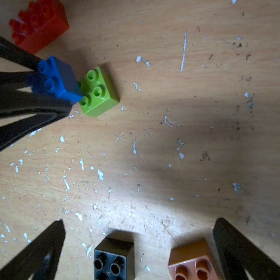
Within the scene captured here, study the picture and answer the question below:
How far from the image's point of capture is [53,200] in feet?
0.579

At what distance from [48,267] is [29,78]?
125 mm

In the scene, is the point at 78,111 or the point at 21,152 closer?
the point at 78,111

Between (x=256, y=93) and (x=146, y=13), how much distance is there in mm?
119

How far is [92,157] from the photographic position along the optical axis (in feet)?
0.535

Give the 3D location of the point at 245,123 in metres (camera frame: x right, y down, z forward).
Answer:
(0.081, -0.012, 0.124)

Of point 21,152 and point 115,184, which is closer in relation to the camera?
point 115,184

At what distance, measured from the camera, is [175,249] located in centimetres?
13.5

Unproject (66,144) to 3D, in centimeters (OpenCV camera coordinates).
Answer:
(-8.3, 0.4, 17.3)

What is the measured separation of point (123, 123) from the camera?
15.4 centimetres

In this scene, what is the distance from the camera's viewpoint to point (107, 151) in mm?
158

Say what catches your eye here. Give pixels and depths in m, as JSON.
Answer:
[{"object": "black brick", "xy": [114, 257], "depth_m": 0.132}]

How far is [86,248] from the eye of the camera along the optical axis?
16.2 centimetres

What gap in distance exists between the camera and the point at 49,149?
18.1cm

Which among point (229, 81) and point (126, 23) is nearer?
point (229, 81)

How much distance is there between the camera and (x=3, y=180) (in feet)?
0.663

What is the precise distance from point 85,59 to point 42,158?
0.118 metres

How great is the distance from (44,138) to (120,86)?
0.363 ft
